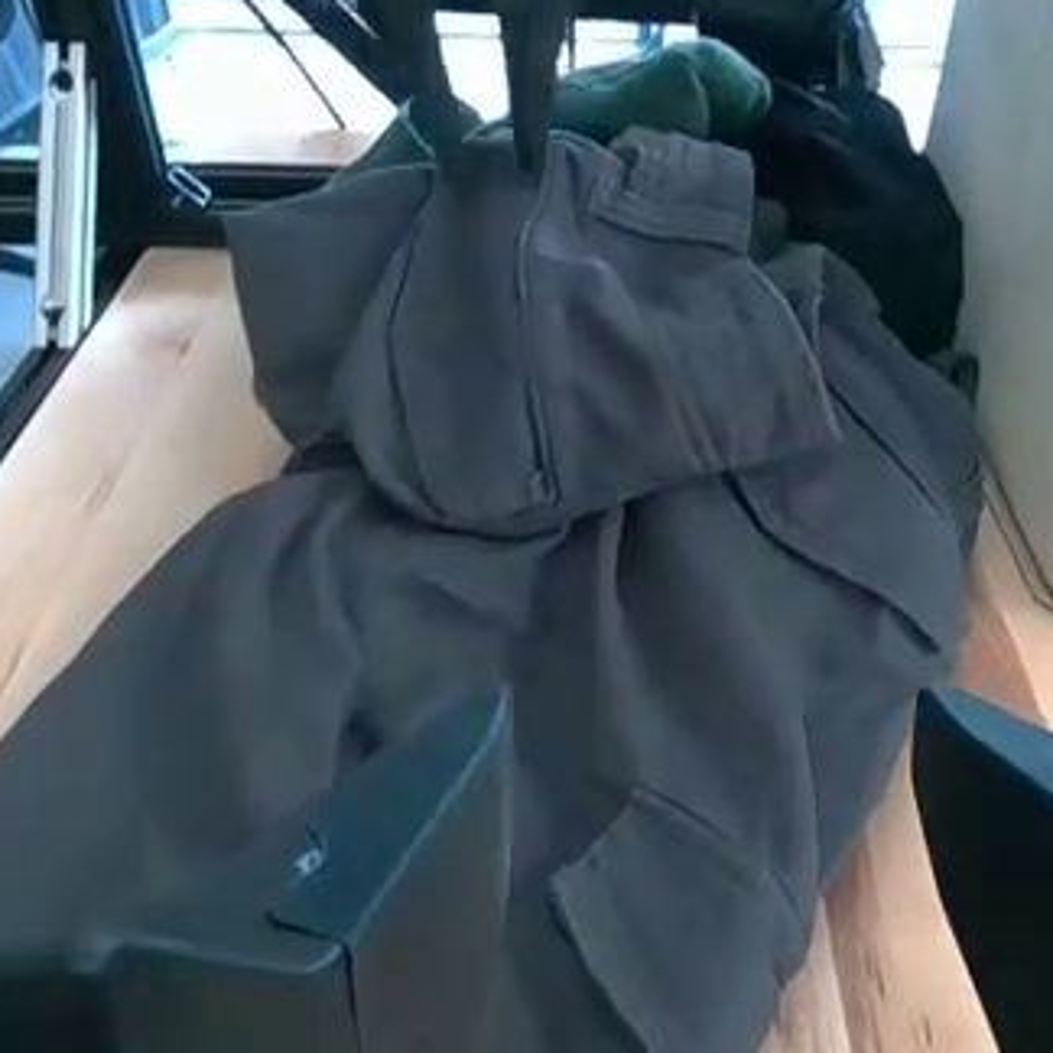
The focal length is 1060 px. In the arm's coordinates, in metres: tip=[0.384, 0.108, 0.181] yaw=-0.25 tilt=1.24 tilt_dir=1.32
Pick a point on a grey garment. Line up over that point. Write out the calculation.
Grey garment: pixel (557, 547)
Going straight down, the gripper lands: below the image
Gap right in the image ≈ -0.035 m
Gap up in the image ≈ 0.209 m
Image right, in the arm's axes = (cos(yaw), sin(yaw)) = (cos(-0.25), sin(-0.25)) = (0.969, -0.247)
Image up, in the arm's axes = (-sin(yaw), cos(yaw)) = (0.247, 0.969)
Move = gap right × image right + gap up × image up = -0.035 × (0.969, -0.247) + 0.209 × (0.247, 0.969) = (0.018, 0.211) m
Target = tip + move = (0.384, 0.108) + (0.018, 0.211) = (0.402, 0.319) m
Distance to move = √(0.018² + 0.211²) = 0.212 m
Already lined up (within 0.02 m)? 0.212 ≥ 0.02, so no
